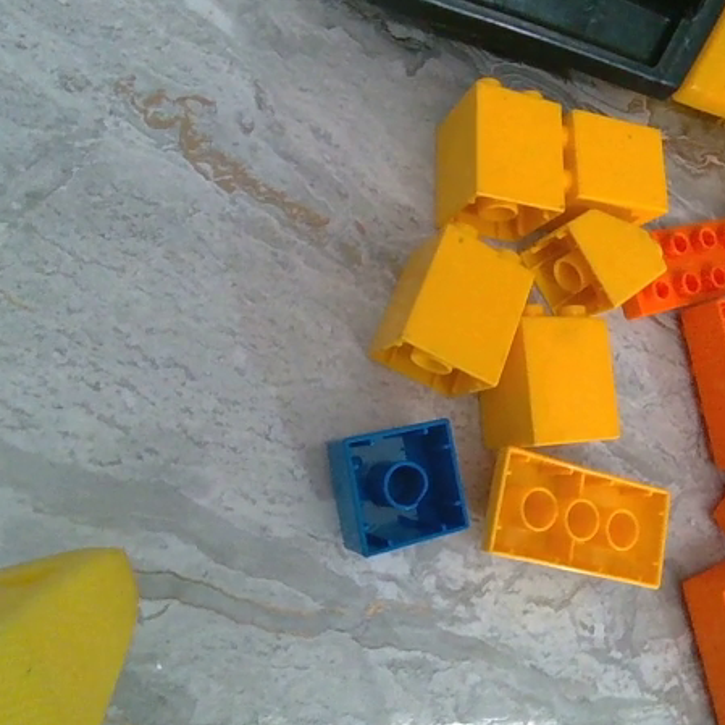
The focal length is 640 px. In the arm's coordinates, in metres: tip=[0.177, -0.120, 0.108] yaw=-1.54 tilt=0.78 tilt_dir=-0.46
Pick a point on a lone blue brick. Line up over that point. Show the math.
Lone blue brick: pixel (398, 486)
Going straight down, the gripper lands at: (303, 537)
Offset right in the image ≈ 0.023 m
Offset up in the image ≈ 0.014 m
Image right, in the arm's axes = (cos(yaw), sin(yaw)) = (cos(-1.54), sin(-1.54)) = (0.031, -1.000)
Image up, in the arm's axes = (-sin(yaw), cos(yaw)) = (1.000, 0.031)
Move = offset right × image right + offset up × image up = 0.023 × (0.031, -1.000) + 0.014 × (1.000, 0.031) = (0.015, -0.023) m
Target = tip + move = (0.177, -0.120) + (0.015, -0.023) = (0.192, -0.143) m
Distance to move = √(0.015² + (-0.023)²) = 0.027 m
Lined up before moving (within 0.02 m)? 0.027 ≥ 0.02, so no
